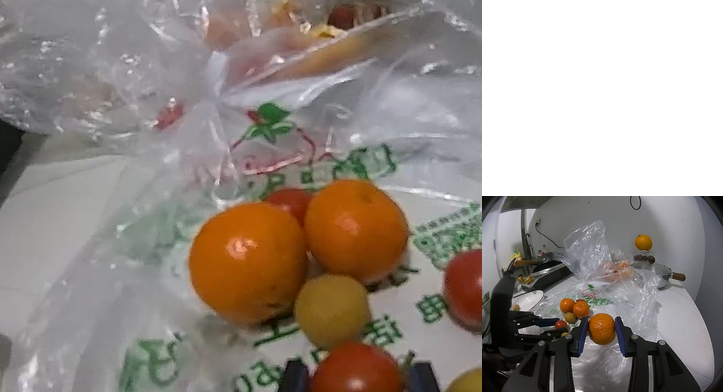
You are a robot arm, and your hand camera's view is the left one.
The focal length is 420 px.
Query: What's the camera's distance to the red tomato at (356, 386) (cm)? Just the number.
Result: 9.8
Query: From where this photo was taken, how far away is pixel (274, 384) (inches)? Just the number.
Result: 5.2
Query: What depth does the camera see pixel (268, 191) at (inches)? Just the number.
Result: 8.5
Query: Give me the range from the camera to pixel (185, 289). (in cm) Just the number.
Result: 17.5
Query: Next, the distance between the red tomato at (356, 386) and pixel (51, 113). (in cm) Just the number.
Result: 33.4
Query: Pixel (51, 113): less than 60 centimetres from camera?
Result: yes
